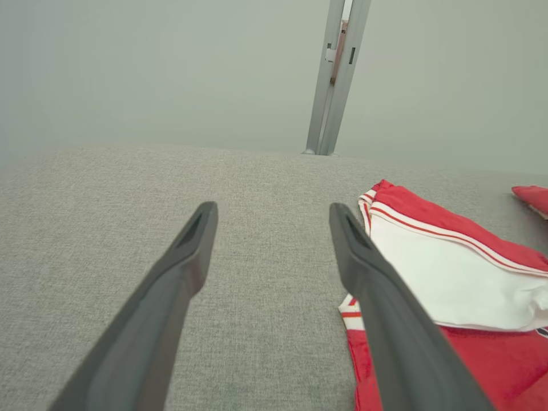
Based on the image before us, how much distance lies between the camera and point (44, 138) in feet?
2.297

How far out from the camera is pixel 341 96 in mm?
683

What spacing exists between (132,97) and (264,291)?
25.66 inches

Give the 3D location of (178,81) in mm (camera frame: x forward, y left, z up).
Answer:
(648, 229, 297)

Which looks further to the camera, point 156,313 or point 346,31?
point 346,31

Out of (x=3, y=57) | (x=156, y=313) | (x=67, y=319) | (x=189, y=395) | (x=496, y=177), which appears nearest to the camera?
(x=156, y=313)

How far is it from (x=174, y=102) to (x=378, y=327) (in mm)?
722

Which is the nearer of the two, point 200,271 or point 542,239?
point 200,271

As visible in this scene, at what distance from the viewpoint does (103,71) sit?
62.2 centimetres

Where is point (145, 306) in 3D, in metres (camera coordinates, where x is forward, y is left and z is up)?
(0.063, 0.029, -0.023)

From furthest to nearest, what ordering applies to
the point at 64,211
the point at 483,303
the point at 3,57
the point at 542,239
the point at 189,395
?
the point at 3,57 > the point at 542,239 > the point at 64,211 > the point at 483,303 > the point at 189,395

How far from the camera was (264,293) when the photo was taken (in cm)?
21.4

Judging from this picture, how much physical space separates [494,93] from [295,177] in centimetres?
67.3

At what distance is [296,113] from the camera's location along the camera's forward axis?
2.330ft

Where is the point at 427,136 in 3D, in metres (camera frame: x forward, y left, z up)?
(0.753, -0.413, 0.186)

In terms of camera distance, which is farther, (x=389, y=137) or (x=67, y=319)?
(x=389, y=137)

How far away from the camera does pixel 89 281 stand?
0.206 m

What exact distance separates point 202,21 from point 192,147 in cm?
34.4

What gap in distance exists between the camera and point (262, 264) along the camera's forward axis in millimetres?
235

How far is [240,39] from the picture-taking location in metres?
0.605

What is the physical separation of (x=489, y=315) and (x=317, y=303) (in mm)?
118

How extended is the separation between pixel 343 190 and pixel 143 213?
0.751 ft

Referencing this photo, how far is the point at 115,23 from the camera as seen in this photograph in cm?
56.9
